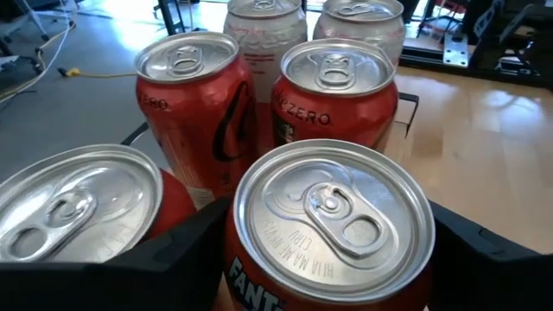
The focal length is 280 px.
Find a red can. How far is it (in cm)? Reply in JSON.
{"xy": [334, 91], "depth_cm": 11.9}
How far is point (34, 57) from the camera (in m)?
2.695
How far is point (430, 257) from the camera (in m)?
0.073
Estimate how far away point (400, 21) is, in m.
0.186
